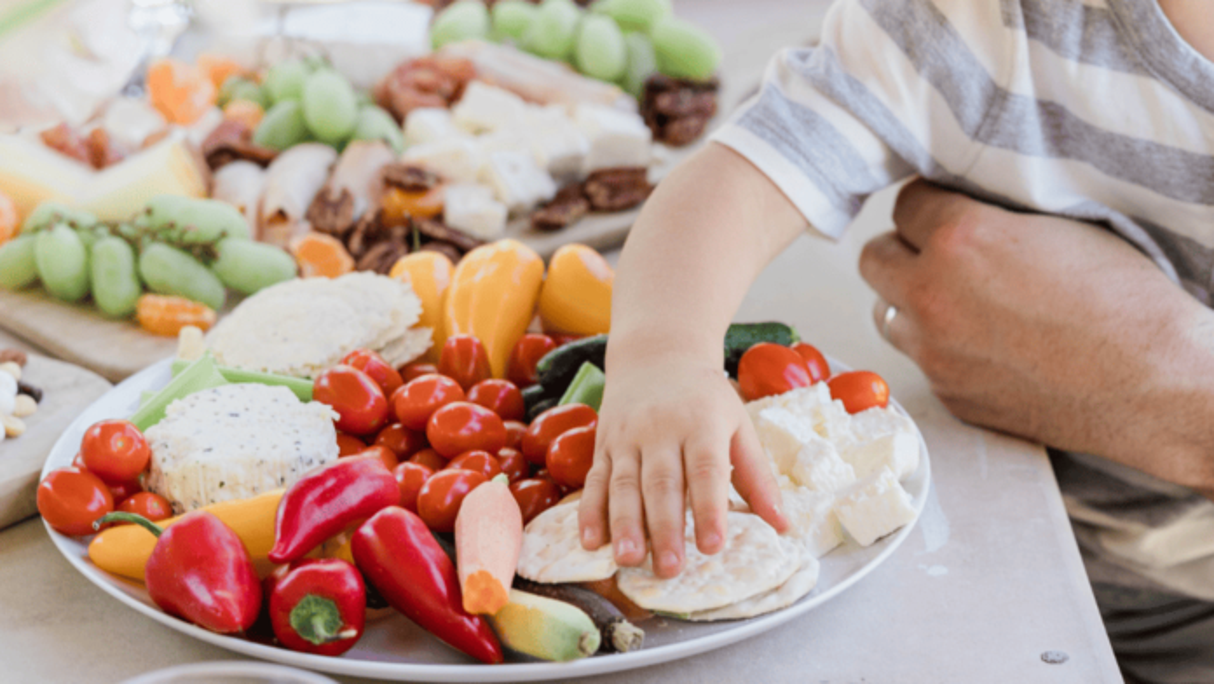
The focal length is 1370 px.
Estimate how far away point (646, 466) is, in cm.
45.2
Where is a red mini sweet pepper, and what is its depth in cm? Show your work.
Location: (199, 571)
Endpoints: (109, 513), (255, 620)
Size in pixels = sqrt((255 - 109)^2 + (620 - 513)^2) = 181 px
Physical size ≈ 5.8 cm
Depth = focal length * physical size / size in pixels = 1370 * 5.8 / 181 = 43.9 cm
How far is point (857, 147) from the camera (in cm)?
59.0
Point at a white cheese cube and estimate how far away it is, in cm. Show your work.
Location: (874, 508)
Endpoints: (843, 527), (906, 491)
Size in pixels = sqrt((906 - 843)^2 + (527 - 491)^2) = 73 px
Physical size ≈ 2.6 cm
Depth = focal length * physical size / size in pixels = 1370 * 2.6 / 73 = 48.8 cm
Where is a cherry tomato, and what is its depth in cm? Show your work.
Location: (74, 501)
Endpoints: (39, 496), (112, 506)
Size in pixels = sqrt((112 - 39)^2 + (506 - 496)^2) = 74 px
Physical size ≈ 2.6 cm
Depth = focal length * physical size / size in pixels = 1370 * 2.6 / 74 = 48.1 cm
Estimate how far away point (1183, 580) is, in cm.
62.0
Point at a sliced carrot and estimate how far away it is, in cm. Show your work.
Location: (487, 547)
Endpoints: (484, 613), (492, 482)
Size in pixels = sqrt((492 - 484)^2 + (613 - 482)^2) = 131 px
Physical size ≈ 4.3 cm
Depth = focal length * physical size / size in pixels = 1370 * 4.3 / 131 = 45.0 cm
